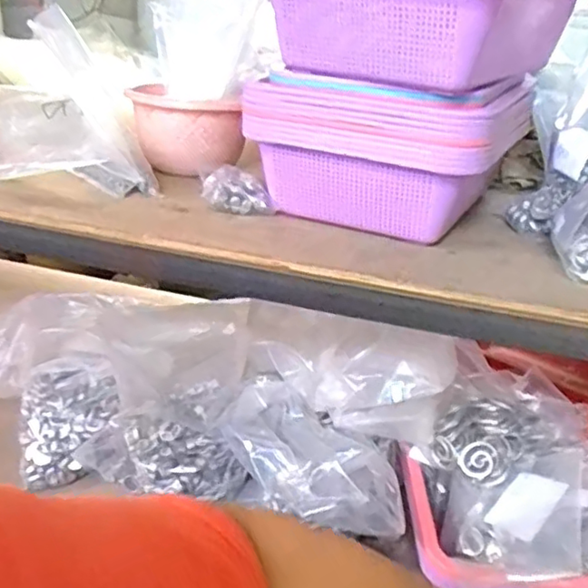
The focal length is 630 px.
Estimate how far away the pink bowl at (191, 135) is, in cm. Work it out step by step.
Edge pixels: (135, 128), (242, 128)
True size ≈ 12.7 cm
Apparent size = 242 − 135 = 107 px
Depth = focal length × true size / apparent size = 630 × 12.7 / 107 = 74.8 cm
